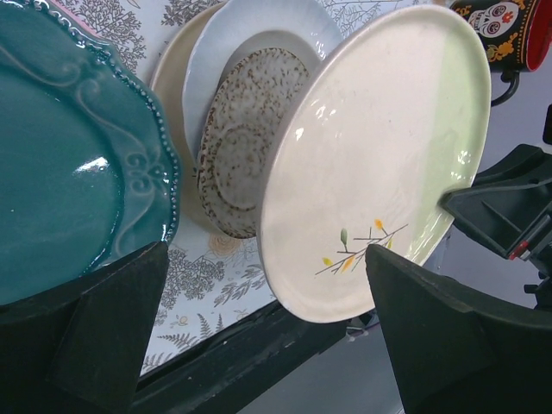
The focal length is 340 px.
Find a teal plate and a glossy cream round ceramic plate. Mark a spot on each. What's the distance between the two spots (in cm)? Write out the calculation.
Teal plate: pixel (90, 164), depth ≈ 19.6 cm
Glossy cream round ceramic plate: pixel (384, 131), depth ≈ 20.2 cm
Gap across the image ≈ 17.4 cm
Depth gap = 20.2 − 19.6 = 0.6 cm
Distance = √(gap across the image² + depth gap²) = √(17.4² + 0.6²) = 17.4 cm
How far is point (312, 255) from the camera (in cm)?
20.8
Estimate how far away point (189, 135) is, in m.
0.24
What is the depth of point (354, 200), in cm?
21.1
